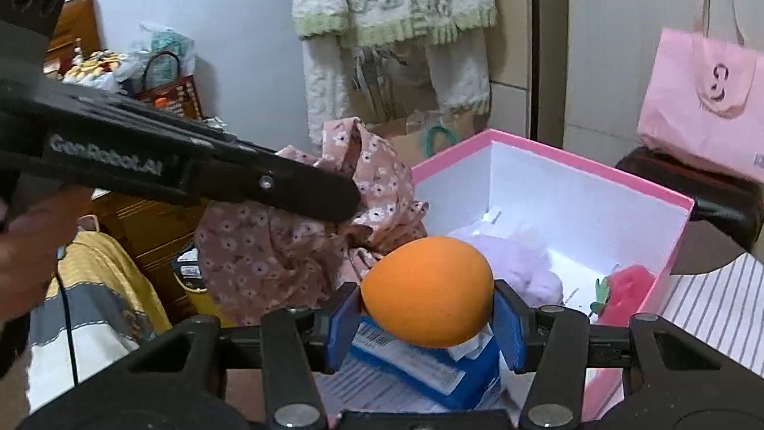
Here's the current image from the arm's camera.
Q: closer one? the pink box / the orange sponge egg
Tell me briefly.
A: Pretty sure it's the orange sponge egg.
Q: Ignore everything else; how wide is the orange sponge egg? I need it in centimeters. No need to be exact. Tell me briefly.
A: About 4cm.
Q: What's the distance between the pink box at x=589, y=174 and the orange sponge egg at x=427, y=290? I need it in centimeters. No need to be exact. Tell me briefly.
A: Straight line: 26cm.
